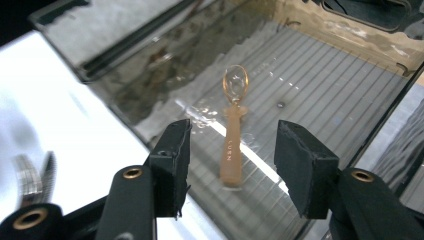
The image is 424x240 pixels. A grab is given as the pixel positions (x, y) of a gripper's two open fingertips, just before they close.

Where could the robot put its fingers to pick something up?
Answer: [[212, 144], [253, 146]]

